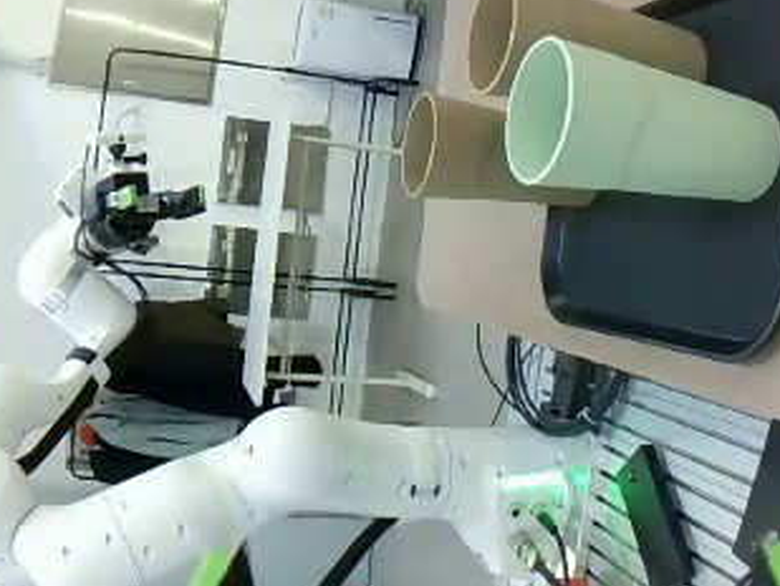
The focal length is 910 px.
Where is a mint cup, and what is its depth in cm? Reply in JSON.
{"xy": [596, 119], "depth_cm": 47.9}
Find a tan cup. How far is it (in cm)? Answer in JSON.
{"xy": [518, 11], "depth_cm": 55.4}
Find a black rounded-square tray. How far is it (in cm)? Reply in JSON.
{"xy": [647, 269], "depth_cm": 68.4}
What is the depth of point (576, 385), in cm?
101.5
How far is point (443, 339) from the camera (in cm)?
363.8
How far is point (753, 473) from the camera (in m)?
0.76
